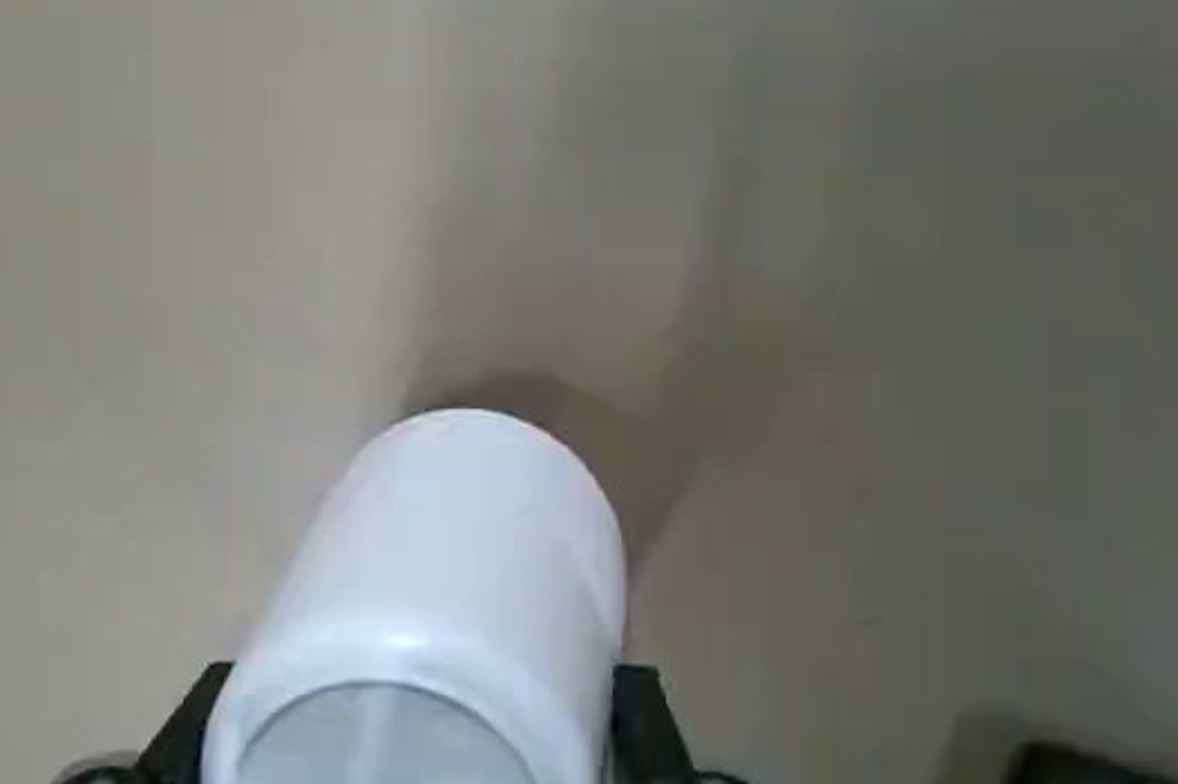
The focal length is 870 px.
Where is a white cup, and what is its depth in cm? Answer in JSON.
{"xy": [401, 765], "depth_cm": 11.9}
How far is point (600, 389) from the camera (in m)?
0.218
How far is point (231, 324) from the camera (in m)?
0.231
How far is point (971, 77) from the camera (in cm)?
19.4
